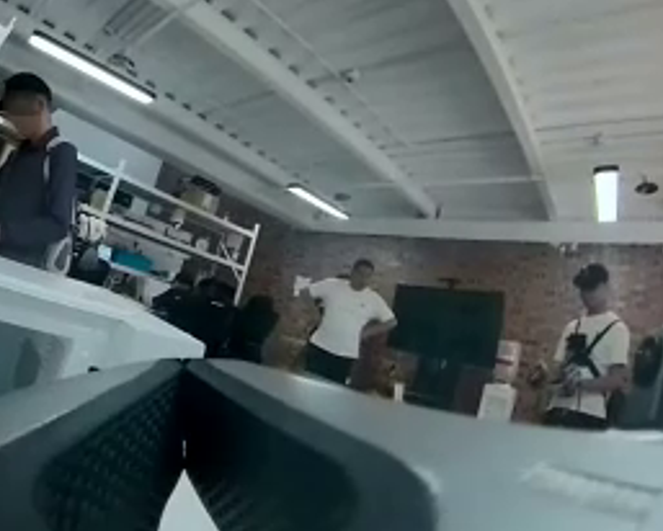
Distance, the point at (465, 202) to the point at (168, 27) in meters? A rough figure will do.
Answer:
3.7 m
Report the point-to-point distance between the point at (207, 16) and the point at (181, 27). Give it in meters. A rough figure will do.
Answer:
0.4 m
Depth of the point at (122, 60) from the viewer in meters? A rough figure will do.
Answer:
2.3 m
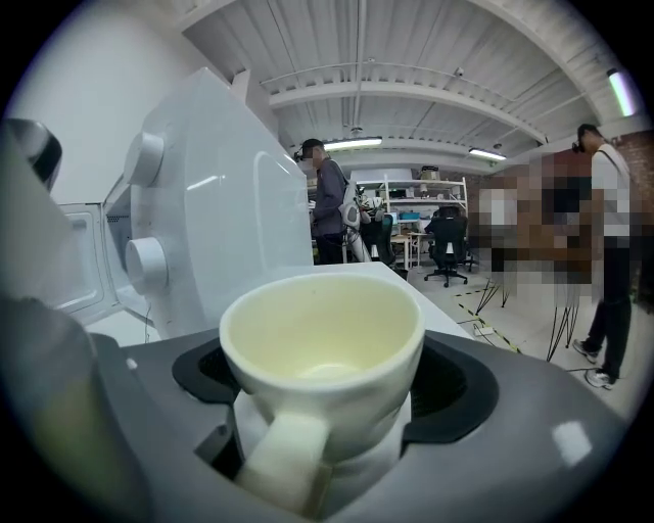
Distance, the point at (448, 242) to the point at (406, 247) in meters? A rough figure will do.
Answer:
0.6 m
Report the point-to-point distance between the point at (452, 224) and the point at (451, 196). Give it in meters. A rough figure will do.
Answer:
2.0 m
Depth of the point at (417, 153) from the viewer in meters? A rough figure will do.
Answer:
3.0 m
